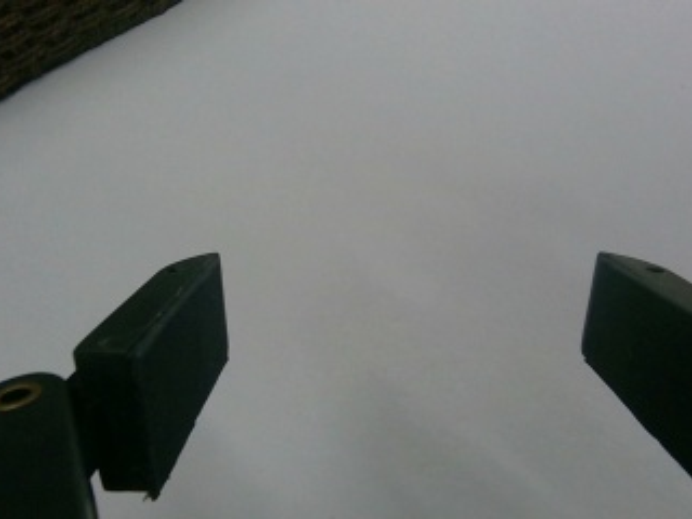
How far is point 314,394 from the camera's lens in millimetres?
182

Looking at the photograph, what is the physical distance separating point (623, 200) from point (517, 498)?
13.8cm

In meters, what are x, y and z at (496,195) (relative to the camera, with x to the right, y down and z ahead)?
(0.071, -0.030, 0.219)

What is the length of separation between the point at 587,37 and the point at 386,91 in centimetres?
12.4

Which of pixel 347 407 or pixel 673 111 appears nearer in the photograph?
pixel 347 407

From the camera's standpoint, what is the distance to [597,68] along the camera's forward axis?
25.6 cm

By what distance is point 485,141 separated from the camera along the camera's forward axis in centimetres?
23.9

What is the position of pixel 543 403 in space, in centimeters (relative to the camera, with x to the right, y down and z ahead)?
(7.1, 5.2, 16.6)

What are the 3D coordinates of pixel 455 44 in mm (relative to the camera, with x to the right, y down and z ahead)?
(67, -132, 286)

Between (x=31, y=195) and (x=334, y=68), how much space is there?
7.55 inches

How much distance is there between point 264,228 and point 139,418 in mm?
167

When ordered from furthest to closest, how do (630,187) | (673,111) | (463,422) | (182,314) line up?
(673,111) > (630,187) > (463,422) > (182,314)

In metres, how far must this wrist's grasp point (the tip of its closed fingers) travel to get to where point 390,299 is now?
0.087

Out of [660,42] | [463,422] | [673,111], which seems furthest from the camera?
[660,42]

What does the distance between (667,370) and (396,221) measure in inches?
5.96

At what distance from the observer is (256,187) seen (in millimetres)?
247

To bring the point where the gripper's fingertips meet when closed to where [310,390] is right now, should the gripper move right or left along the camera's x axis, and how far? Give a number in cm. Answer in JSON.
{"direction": "left", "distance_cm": 2.6}

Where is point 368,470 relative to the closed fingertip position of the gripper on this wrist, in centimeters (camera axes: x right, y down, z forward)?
(-0.4, 6.5, 5.1)

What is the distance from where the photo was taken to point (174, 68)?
31.8cm

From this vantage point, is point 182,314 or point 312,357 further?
point 312,357

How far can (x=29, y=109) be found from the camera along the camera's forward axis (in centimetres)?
31.7

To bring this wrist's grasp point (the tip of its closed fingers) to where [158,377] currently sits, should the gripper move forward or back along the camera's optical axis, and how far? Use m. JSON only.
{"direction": "back", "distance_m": 0.040}

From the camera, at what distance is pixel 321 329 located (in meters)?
0.197

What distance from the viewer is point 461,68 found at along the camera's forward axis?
0.273 meters

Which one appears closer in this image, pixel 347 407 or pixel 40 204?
pixel 347 407

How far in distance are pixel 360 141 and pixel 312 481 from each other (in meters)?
0.168

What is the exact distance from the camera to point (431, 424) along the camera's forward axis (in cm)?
16.9
